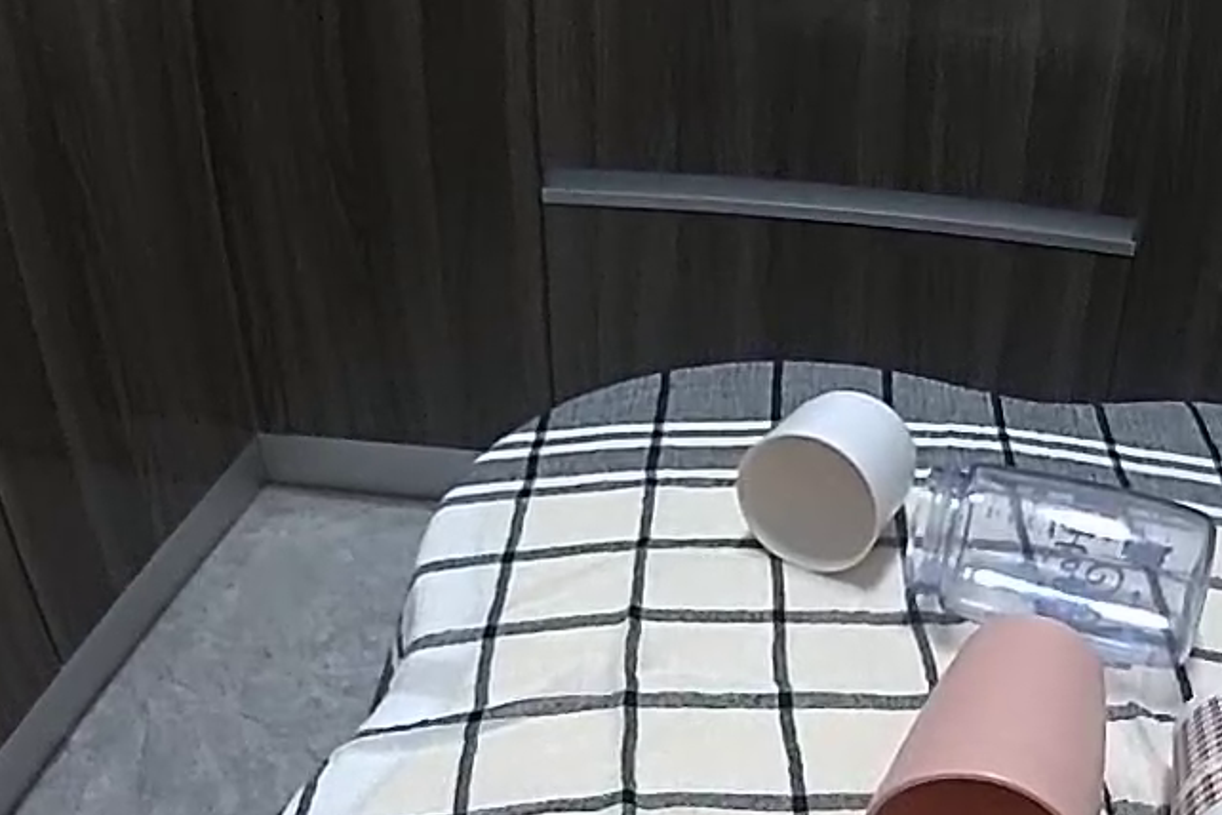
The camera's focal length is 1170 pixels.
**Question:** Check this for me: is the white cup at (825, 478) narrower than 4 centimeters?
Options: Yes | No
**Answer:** No

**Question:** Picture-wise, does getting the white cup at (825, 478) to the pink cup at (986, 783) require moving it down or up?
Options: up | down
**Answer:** down

